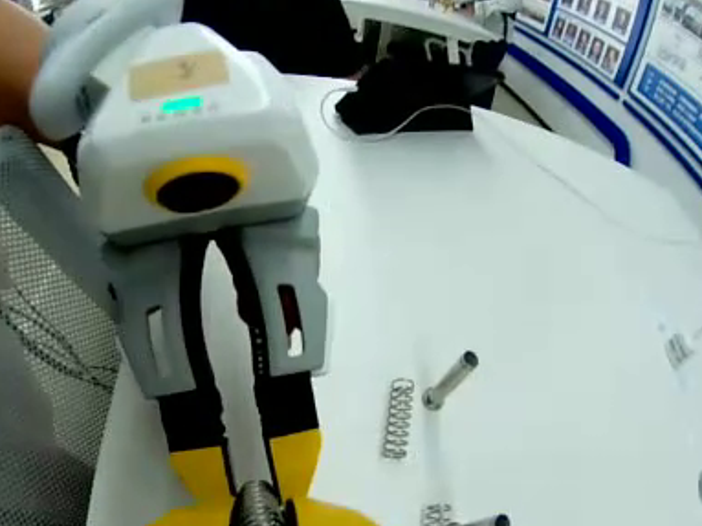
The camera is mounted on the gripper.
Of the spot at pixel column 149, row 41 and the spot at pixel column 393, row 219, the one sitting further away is the spot at pixel column 393, row 219.
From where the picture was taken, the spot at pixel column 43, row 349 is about 0.224 m away.
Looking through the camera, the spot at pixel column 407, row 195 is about 0.419 m away.
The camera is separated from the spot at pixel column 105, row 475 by 0.169 m.
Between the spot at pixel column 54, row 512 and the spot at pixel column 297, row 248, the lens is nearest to the spot at pixel column 297, row 248.
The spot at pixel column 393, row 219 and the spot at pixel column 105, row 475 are 0.330 m apart.
